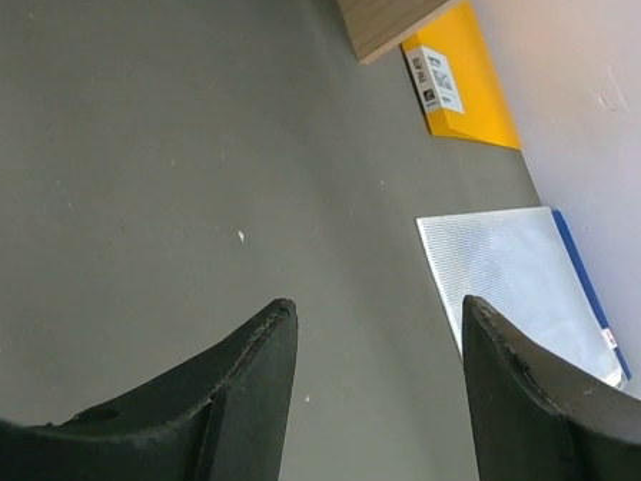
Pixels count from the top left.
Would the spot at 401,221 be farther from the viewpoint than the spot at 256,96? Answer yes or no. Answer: Yes.
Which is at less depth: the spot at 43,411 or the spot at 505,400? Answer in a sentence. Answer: Comparing the spot at 43,411 with the spot at 505,400, the nearer to the camera is the spot at 505,400.
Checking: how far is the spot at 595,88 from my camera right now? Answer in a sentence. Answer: The depth of the spot at 595,88 is 69.5 cm.
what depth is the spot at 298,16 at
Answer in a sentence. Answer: The camera is separated from the spot at 298,16 by 46.5 cm.
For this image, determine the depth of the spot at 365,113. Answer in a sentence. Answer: The range from the camera to the spot at 365,113 is 49.1 cm.
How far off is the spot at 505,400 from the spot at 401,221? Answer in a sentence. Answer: The spot at 401,221 and the spot at 505,400 sit about 38.7 cm from each other.
